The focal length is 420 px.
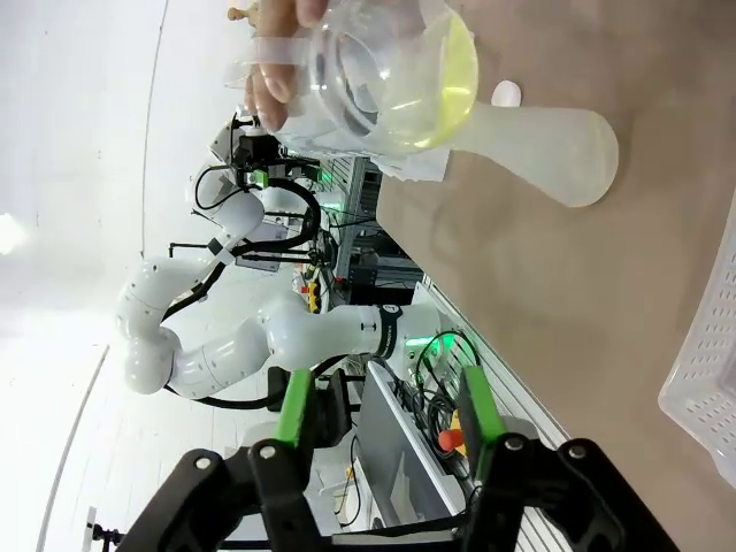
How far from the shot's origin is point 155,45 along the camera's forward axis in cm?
342.5

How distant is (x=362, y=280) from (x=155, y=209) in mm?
3108

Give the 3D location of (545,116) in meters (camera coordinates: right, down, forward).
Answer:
(0.157, -0.147, 0.332)

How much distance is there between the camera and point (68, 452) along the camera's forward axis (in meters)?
2.363

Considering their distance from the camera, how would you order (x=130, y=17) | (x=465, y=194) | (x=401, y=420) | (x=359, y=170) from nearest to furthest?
(x=465, y=194) → (x=401, y=420) → (x=359, y=170) → (x=130, y=17)

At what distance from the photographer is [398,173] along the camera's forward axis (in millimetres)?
695

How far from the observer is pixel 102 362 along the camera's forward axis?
318.5 centimetres

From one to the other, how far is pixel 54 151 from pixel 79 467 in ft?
10.631

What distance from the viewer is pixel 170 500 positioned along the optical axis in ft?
0.271

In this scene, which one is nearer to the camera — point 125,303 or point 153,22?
point 125,303

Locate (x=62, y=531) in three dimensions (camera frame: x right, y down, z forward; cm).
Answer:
(-202.1, 164.9, 184.6)

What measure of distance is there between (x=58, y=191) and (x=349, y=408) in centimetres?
386.2

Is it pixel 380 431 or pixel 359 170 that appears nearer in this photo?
pixel 380 431

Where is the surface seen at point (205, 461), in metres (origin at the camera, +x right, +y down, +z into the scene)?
(-0.044, 0.048, 0.098)

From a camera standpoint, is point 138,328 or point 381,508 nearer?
point 138,328

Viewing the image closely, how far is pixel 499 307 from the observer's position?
532 mm

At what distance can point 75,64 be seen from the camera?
10.498 ft

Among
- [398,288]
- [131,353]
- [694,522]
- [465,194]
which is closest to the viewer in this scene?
[694,522]

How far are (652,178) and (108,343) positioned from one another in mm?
4161

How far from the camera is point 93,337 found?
3387 mm

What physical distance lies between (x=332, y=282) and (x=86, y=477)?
2.321 meters

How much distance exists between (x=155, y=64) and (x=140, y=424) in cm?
343.0

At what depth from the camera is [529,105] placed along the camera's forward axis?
1.574 feet
